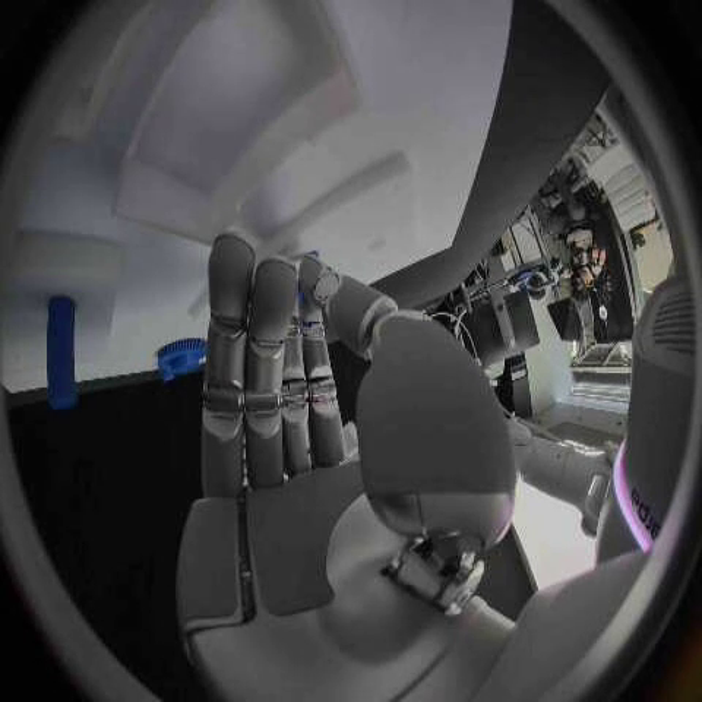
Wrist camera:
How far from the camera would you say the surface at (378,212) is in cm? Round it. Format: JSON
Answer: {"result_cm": 11}
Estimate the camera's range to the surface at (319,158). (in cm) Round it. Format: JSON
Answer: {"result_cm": 7}
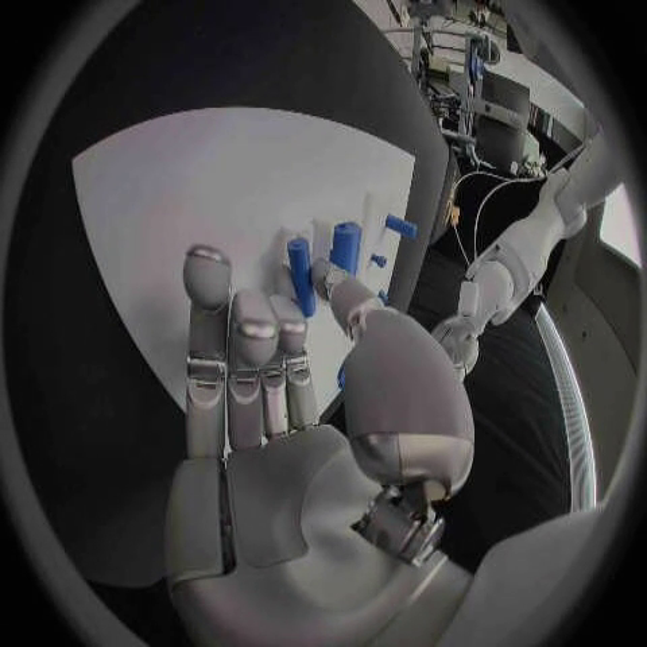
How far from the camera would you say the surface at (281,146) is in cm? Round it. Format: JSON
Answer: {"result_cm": 10}
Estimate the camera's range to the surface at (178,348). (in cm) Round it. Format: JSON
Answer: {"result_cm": 10}
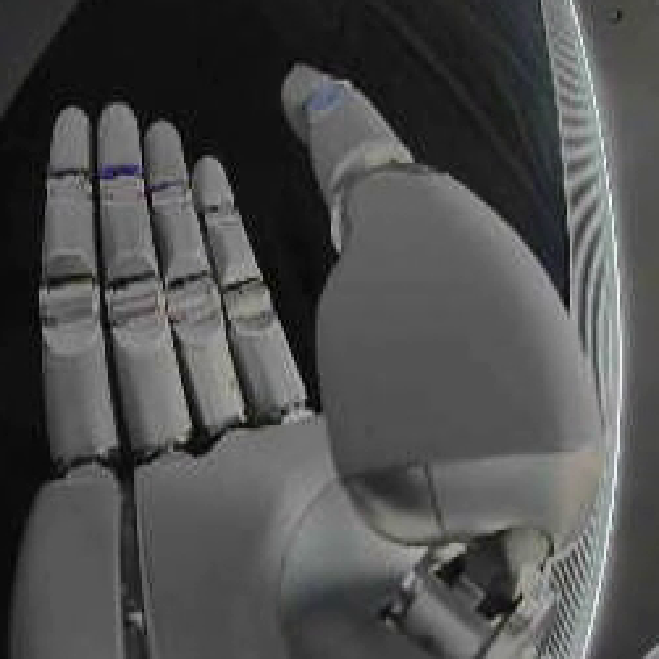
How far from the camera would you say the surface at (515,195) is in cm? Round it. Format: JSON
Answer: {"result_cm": 118}
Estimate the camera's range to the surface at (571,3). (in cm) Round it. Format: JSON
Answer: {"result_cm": 155}
